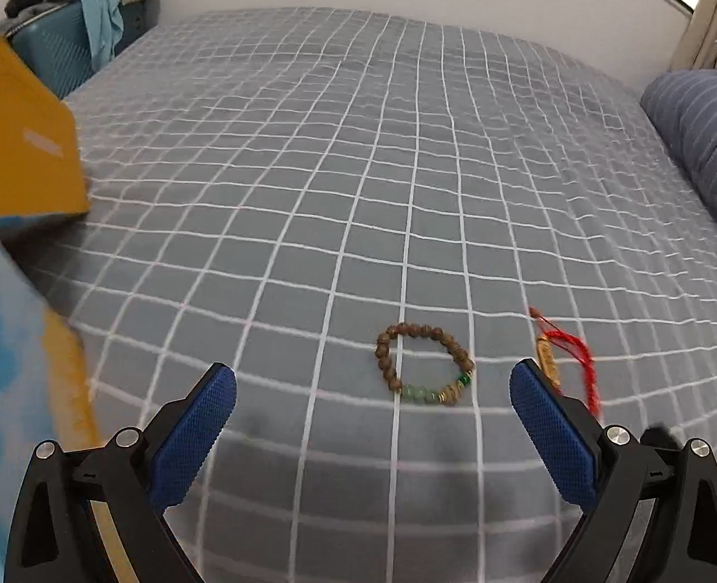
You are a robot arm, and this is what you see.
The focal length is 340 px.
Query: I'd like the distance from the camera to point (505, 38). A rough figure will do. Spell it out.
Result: Sixty-six centimetres
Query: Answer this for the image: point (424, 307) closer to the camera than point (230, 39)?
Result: Yes
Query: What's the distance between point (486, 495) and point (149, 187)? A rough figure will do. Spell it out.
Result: Forty centimetres
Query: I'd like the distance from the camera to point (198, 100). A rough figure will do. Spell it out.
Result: Forty-four centimetres
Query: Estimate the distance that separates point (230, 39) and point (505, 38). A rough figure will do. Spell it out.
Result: Seventy centimetres
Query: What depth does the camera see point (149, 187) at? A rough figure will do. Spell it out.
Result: Thirty-one centimetres
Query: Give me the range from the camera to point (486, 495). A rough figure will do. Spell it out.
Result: Sixteen centimetres
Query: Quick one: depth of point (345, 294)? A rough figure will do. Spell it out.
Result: Twenty-four centimetres
